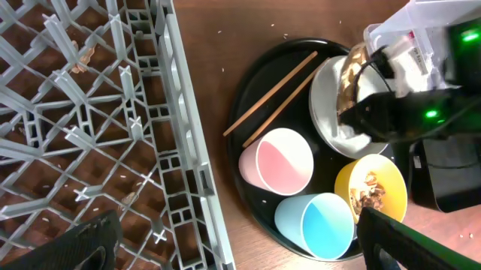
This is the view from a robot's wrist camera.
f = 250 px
Measured against the claw, the grey rack located at <98, 128> lies left.
To be in line with the chopsticks located at <270, 93>, the fingertips should slide 0.047 metres to the right.
The lateral correction needed for the gold foil wrapper located at <349, 75> is to the right.
The approach-axis offset between the TCP and the gold foil wrapper located at <349, 75> is 0.281 metres.
